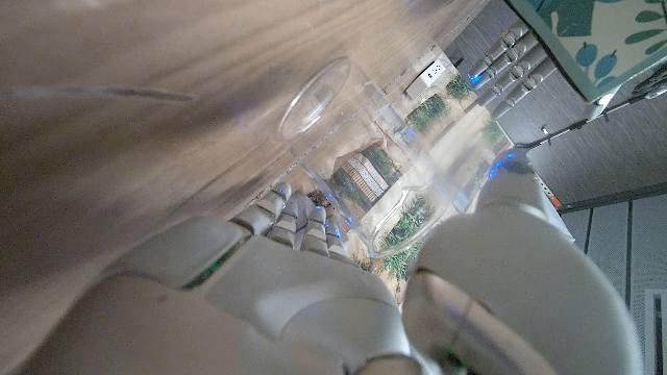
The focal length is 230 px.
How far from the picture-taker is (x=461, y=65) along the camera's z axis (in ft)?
6.178

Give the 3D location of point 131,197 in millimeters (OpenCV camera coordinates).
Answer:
(-71, 1, 80)

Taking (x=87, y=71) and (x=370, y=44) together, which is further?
(x=370, y=44)

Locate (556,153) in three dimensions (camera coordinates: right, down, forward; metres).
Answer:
(1.720, -0.305, 1.823)

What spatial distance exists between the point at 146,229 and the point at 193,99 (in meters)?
0.074

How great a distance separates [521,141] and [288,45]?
2.410 metres

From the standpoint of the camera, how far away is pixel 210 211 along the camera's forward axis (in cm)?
16.1

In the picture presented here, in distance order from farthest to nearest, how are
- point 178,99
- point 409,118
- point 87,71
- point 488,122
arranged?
point 488,122
point 409,118
point 178,99
point 87,71

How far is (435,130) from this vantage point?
2.597 feet

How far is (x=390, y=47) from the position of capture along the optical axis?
0.194 meters

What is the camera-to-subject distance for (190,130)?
77 millimetres

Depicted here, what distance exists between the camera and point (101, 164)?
6.0 cm

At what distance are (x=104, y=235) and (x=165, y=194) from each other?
0.075 feet

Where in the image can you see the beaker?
(355, 145)

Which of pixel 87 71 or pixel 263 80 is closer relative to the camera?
pixel 87 71

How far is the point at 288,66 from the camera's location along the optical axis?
93 mm

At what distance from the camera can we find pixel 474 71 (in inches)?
13.42

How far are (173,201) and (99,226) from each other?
1.14 inches
